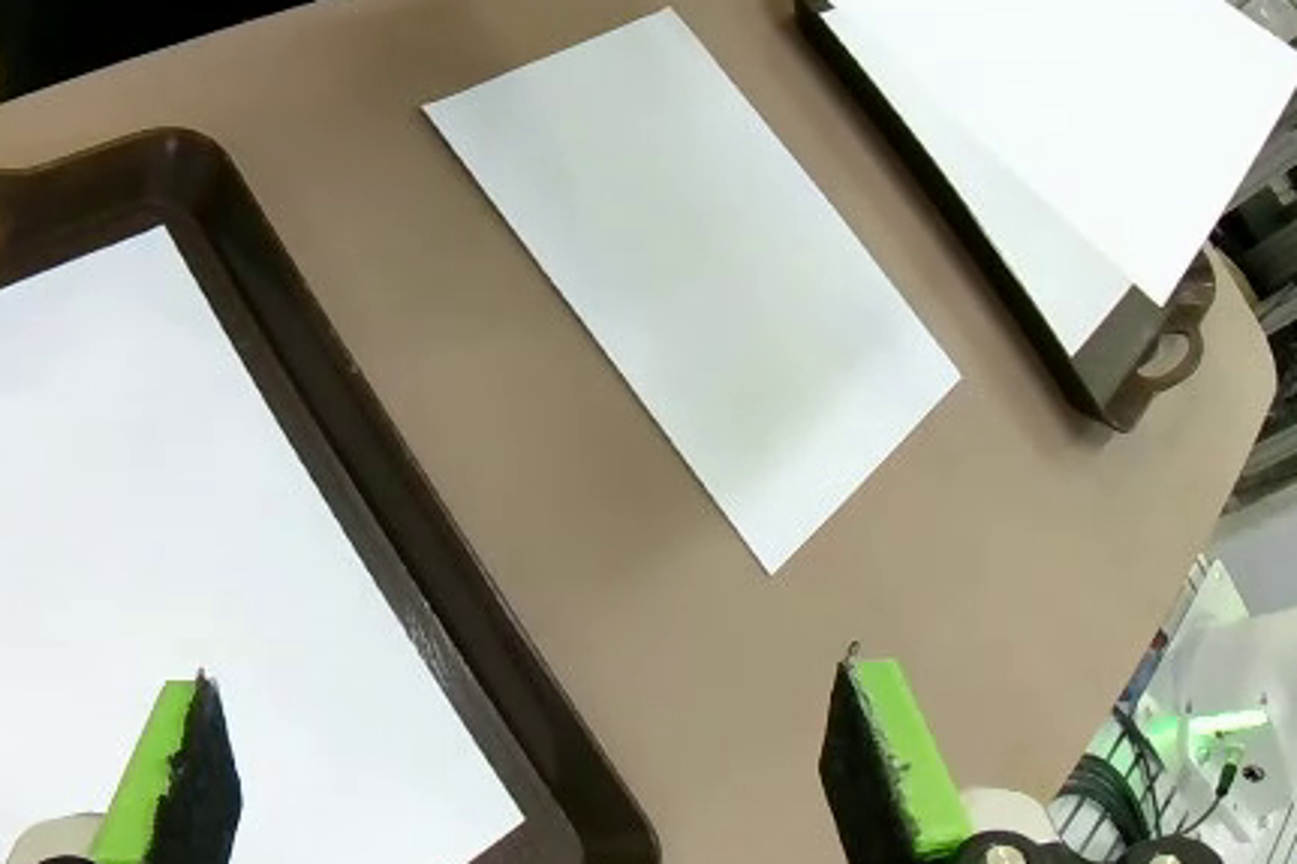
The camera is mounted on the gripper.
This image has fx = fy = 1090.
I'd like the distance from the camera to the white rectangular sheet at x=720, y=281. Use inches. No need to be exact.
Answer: 23 inches.
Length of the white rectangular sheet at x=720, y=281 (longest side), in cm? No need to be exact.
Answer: 29 centimetres.
